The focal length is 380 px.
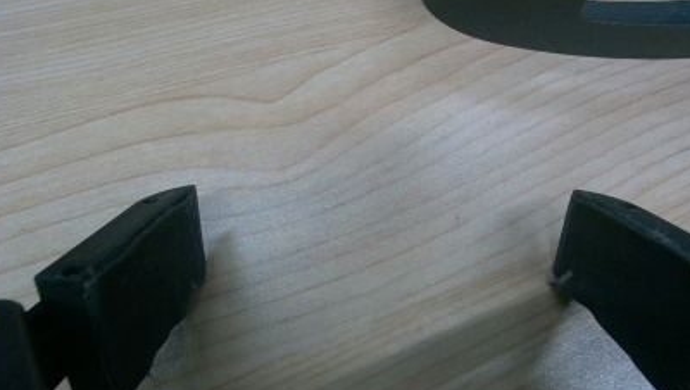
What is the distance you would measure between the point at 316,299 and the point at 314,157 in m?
0.042

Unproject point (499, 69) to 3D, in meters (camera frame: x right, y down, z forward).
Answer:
(0.054, -0.043, 0.129)

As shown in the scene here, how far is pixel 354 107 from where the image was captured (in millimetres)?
122

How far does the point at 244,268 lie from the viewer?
0.102 metres

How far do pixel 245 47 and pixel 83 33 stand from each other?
0.060m

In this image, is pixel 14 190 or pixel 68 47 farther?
pixel 68 47

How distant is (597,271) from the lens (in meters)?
0.077

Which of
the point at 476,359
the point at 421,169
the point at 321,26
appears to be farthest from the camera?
the point at 321,26

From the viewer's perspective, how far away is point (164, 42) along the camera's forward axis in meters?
0.133

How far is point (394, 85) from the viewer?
0.126 metres

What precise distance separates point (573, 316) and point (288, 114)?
0.327 ft

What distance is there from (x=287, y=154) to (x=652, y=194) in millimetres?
109

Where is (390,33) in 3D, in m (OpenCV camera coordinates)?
(0.017, -0.059, 0.136)

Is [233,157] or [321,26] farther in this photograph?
[321,26]

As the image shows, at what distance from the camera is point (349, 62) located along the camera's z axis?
0.427ft

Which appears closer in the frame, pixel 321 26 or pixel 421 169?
pixel 421 169

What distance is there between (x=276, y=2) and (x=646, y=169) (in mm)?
137

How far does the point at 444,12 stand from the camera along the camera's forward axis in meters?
0.136

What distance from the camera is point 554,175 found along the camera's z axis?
111 mm

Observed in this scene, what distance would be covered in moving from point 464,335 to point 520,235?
32 mm

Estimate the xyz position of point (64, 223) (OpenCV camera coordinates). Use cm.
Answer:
(-8.0, 0.8, 10.6)

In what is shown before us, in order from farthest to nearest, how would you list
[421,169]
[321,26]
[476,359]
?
1. [321,26]
2. [421,169]
3. [476,359]

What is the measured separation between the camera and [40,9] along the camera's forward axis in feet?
0.454
